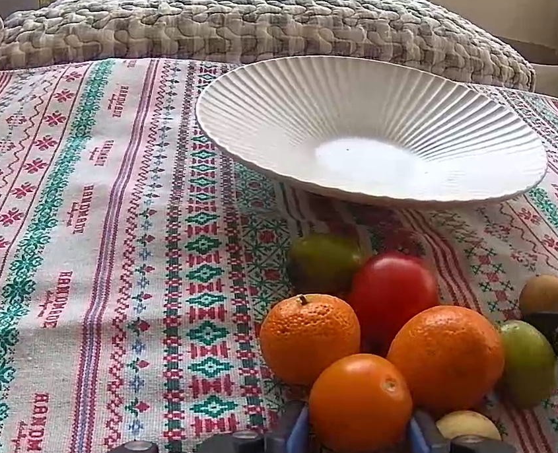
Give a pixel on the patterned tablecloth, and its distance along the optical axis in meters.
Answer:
(41, 244), 0.231 meters

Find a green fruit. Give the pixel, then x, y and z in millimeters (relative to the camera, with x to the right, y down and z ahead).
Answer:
[527, 364], at (91, 49, 159)

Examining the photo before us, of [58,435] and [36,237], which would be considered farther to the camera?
[36,237]

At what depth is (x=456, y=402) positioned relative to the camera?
147 mm

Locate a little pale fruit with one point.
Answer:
(467, 423)

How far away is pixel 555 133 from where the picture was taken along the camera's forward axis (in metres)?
0.406

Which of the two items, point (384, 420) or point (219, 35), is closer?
point (384, 420)

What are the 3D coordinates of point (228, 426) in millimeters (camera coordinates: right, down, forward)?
(-18, 66, 155)

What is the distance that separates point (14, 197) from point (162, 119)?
12.2 cm

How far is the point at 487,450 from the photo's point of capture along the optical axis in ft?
0.280

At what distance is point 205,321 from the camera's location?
19.4 centimetres

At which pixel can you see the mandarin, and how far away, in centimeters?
(310, 337), 16.1 centimeters

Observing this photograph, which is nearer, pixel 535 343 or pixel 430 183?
pixel 535 343

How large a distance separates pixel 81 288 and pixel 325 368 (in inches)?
4.73

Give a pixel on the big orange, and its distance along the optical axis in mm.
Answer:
(445, 357), 147 mm

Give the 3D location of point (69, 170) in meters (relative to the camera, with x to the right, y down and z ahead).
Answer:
(-0.130, -0.038, 0.286)

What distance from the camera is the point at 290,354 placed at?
0.160 m

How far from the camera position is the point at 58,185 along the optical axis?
0.274 m

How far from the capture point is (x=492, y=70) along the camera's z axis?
49.4 cm

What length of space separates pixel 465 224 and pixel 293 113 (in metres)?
0.137

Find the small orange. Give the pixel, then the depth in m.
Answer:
[361,401], 0.137 m

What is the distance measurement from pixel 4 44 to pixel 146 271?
0.365 m

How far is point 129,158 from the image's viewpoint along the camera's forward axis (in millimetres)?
306
